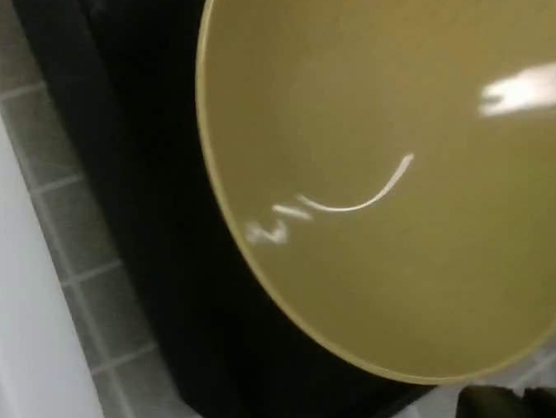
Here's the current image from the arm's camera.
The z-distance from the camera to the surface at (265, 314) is 0.329 meters.
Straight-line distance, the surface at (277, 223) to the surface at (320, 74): 0.072 meters.
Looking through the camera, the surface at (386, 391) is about 0.351 meters away.
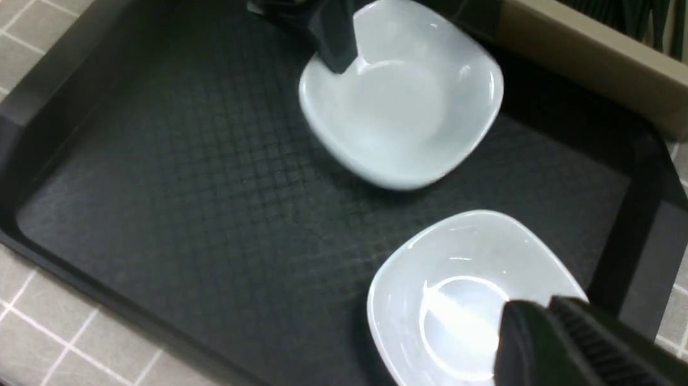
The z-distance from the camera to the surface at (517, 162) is 0.393 meters.
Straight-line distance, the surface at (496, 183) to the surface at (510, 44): 0.101 meters.
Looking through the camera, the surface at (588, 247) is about 0.376 meters away.
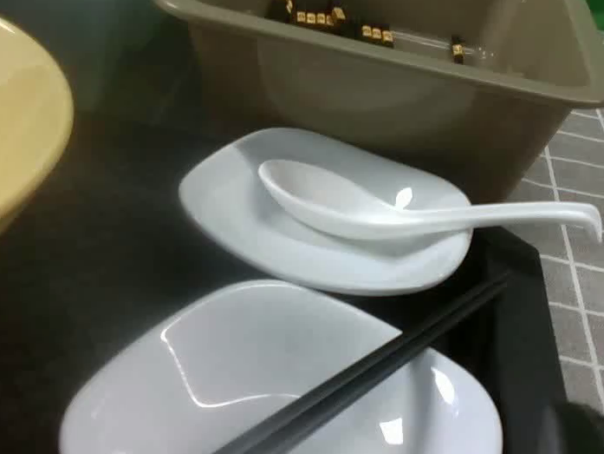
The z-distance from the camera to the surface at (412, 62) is 0.337 meters.
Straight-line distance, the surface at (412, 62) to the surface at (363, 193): 0.067 meters.
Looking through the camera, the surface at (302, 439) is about 0.252 meters away.
